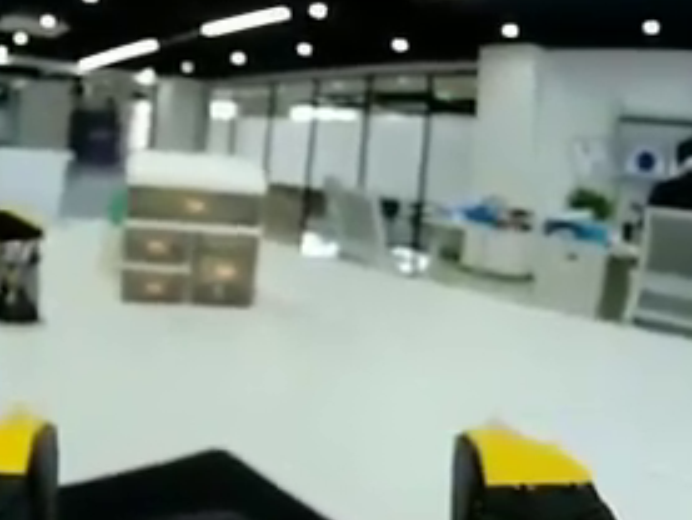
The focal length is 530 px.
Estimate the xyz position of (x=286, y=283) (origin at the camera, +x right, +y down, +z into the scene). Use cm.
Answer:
(-12.8, 5.2, 113.4)

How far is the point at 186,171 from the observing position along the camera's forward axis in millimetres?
844

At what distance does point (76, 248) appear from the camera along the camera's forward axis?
118.6cm

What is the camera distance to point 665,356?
0.816 metres

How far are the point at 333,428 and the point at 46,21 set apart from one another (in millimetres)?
6259

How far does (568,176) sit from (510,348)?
4877 mm

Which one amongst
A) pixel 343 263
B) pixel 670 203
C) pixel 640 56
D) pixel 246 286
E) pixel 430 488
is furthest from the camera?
pixel 640 56

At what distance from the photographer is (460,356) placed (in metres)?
0.793

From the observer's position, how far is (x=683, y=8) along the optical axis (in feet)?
12.813

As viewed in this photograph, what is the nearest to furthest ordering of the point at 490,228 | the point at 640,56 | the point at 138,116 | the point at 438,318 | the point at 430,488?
the point at 430,488
the point at 438,318
the point at 490,228
the point at 640,56
the point at 138,116

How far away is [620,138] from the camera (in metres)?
4.789

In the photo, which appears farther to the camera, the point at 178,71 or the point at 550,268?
the point at 178,71

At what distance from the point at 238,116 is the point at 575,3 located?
12.963 feet

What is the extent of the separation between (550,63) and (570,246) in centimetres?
334.7

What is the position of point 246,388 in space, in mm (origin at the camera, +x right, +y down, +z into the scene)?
(-113, 153, 603)

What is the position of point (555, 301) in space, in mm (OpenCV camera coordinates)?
(1151, 248, 2744)

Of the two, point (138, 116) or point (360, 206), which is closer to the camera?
point (360, 206)

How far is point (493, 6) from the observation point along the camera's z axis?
16.004ft

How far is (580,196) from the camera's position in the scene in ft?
10.227

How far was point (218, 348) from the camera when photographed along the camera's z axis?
71.5 cm

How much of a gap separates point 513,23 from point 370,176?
2443 millimetres

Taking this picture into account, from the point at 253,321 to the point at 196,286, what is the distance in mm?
114

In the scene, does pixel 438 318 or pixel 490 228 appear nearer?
pixel 438 318
